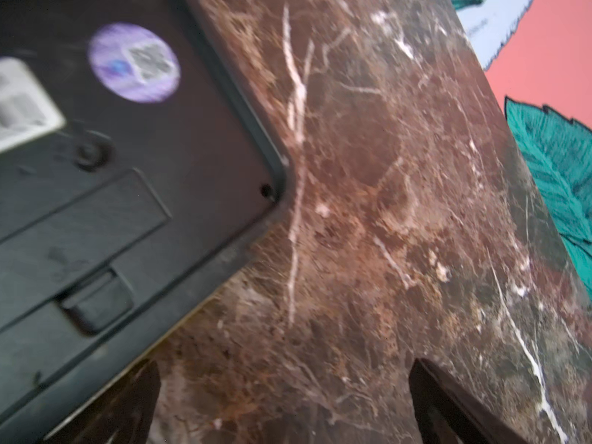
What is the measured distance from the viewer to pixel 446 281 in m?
0.190

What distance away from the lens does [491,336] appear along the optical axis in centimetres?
20.8

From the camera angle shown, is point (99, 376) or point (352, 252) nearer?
point (99, 376)

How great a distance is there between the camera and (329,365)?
0.137m

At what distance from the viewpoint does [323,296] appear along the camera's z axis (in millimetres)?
140

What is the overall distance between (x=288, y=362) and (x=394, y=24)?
9.03 inches

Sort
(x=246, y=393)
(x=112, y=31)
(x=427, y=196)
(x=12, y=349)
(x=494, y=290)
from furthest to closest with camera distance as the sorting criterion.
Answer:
1. (x=494, y=290)
2. (x=427, y=196)
3. (x=246, y=393)
4. (x=112, y=31)
5. (x=12, y=349)

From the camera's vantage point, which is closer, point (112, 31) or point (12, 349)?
point (12, 349)

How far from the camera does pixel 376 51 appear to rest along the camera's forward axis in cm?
18.2

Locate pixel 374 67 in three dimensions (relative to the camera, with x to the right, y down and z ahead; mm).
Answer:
(54, -101, 179)

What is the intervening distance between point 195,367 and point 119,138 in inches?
3.59

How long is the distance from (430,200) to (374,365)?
11.6 cm

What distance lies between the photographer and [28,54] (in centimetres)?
7.2

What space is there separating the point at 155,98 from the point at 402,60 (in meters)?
0.182

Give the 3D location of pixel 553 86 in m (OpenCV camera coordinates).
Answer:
(0.235, -0.116, 0.244)

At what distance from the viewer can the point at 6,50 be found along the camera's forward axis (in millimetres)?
70

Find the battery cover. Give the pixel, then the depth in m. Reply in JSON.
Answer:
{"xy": [46, 261], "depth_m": 0.064}

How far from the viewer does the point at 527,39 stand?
0.781 ft
